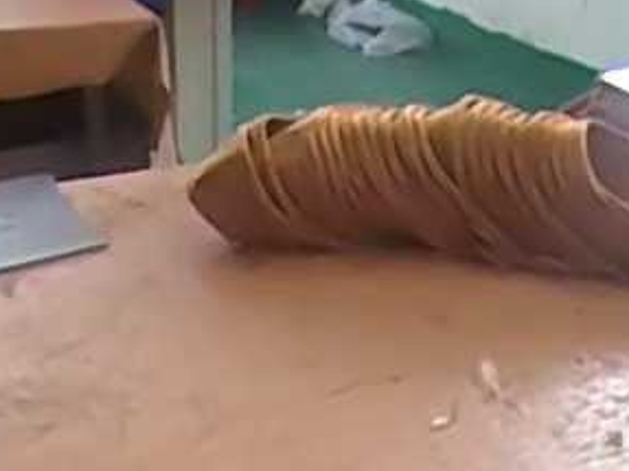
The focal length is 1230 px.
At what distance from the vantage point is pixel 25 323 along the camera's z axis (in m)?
0.914

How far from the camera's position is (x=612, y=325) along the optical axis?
3.020 feet

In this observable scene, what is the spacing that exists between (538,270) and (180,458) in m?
0.399

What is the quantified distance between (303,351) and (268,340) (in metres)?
0.031

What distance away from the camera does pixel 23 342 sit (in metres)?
0.876

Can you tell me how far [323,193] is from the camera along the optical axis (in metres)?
1.031

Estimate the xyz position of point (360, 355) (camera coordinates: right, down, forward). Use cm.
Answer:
(3.3, 8.5, 86.9)

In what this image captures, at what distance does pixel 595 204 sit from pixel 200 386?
0.381m

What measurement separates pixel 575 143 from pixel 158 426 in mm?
450

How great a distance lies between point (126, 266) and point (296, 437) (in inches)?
12.07

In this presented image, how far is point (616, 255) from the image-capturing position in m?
1.000

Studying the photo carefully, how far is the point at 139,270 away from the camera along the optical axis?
1016mm

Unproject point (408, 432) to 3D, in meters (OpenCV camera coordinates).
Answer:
(0.061, 0.127, 0.785)

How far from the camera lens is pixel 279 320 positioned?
3.035 feet

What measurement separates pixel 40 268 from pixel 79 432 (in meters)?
0.247

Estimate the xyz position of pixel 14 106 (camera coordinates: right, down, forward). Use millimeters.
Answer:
(-417, -180, 1739)

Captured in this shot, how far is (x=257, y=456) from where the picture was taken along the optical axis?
29.76 inches

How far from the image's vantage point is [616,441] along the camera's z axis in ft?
2.572
